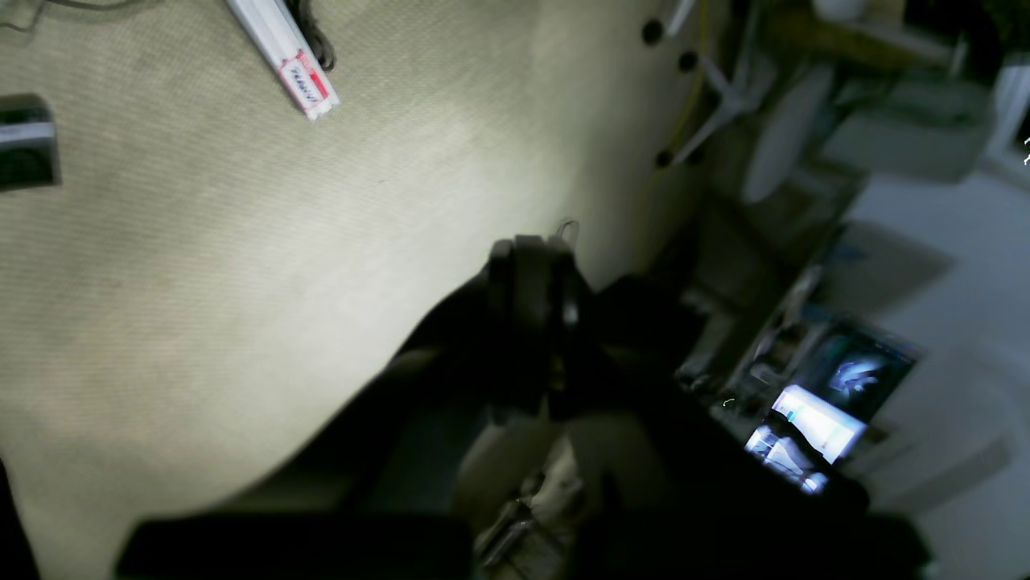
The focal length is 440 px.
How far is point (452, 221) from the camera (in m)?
1.14
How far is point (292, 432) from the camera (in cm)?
111.7
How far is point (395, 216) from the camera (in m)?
1.01
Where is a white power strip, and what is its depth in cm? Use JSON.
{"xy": [286, 60], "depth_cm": 68.3}
